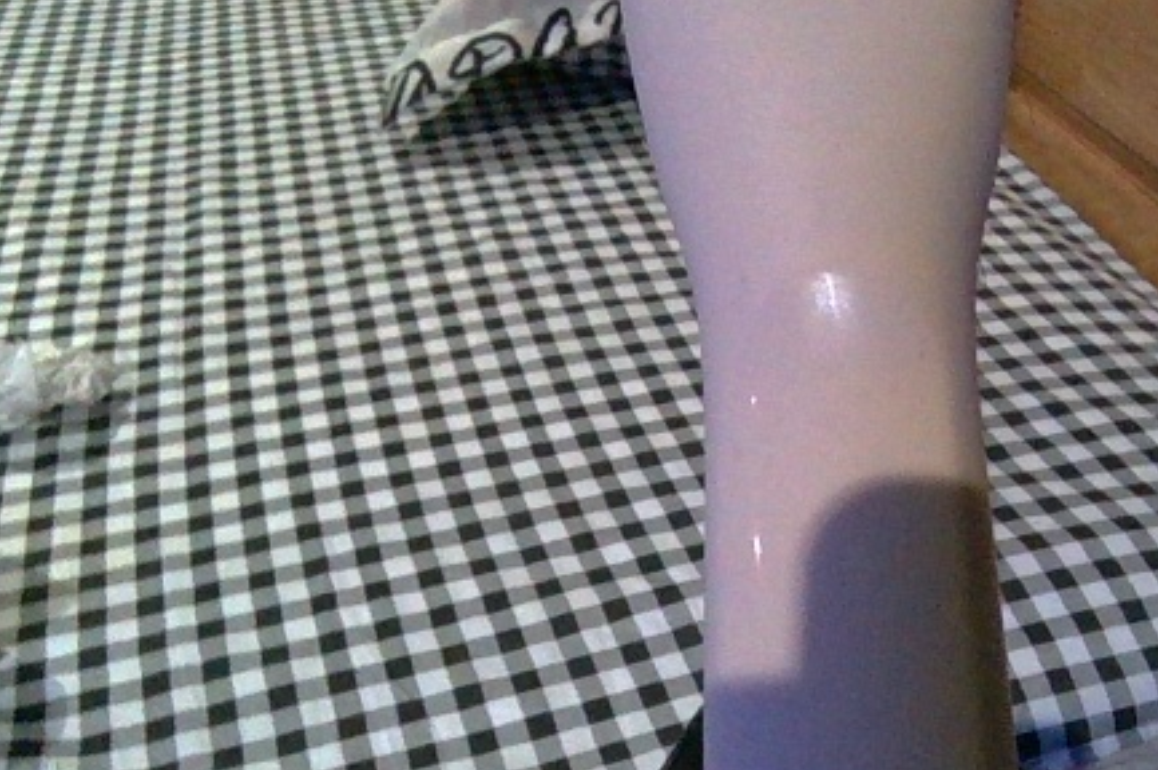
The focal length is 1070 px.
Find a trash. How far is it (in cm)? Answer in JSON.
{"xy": [6, 383], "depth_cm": 45.7}
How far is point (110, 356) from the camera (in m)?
0.53
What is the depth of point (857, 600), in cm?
7.4
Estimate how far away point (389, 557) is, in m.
0.44
